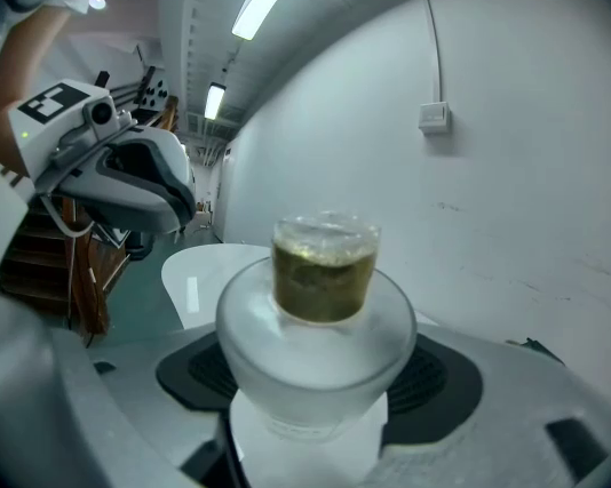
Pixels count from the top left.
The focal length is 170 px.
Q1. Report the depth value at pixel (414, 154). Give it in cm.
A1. approx. 48.0 cm

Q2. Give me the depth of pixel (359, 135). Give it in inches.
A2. approx. 26.6 in

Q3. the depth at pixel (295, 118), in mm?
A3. approx. 1185 mm

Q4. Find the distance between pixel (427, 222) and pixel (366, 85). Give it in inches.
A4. approx. 29.0 in

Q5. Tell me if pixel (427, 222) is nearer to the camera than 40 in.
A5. yes

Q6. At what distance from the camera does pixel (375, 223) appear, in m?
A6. approx. 0.615 m

